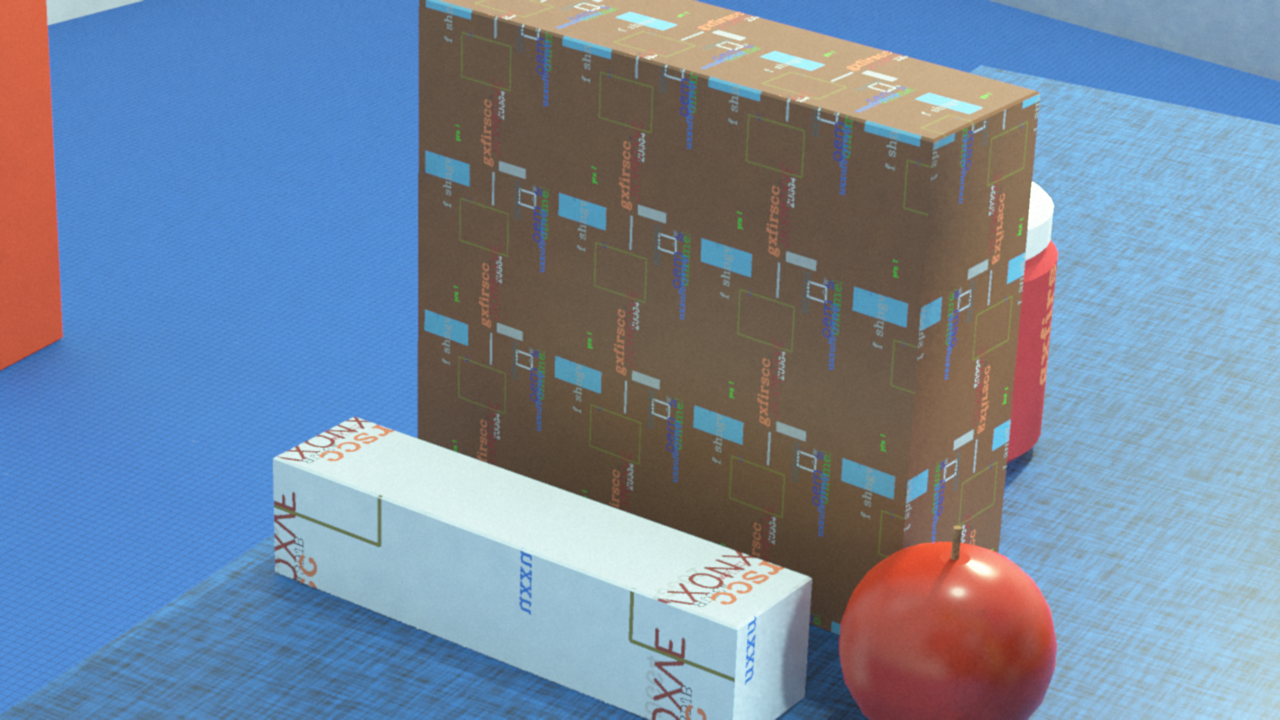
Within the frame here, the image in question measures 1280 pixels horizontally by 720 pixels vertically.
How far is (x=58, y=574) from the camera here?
115.88 inches

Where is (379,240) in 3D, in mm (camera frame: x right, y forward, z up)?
(-319, 3749, 146)

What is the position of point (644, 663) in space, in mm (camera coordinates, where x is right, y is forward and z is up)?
(1, 930, -92)

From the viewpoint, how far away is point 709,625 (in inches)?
35.83

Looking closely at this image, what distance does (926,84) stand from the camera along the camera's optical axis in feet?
3.12

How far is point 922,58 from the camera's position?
14.631 ft

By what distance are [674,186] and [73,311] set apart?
2.63 m

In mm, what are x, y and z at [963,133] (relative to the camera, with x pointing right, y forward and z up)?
(97, 918, 68)

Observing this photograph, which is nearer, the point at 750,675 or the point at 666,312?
the point at 750,675

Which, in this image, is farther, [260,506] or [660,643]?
[260,506]

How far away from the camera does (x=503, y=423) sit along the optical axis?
1.05 m

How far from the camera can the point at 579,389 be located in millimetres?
1027

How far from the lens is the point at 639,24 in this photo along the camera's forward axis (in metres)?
1.00

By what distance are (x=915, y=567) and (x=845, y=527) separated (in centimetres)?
6.6

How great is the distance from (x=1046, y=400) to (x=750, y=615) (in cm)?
28.5

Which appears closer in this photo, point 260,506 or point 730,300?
point 730,300

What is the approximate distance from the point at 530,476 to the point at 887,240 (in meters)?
0.19

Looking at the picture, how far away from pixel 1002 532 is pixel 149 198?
290.1 cm

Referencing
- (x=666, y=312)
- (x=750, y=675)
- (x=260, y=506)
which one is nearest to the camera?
(x=750, y=675)

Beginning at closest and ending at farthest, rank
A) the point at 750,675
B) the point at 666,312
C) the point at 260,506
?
the point at 750,675
the point at 666,312
the point at 260,506

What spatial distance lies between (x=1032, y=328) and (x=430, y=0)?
0.802ft

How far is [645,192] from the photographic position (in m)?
0.98

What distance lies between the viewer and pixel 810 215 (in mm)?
943
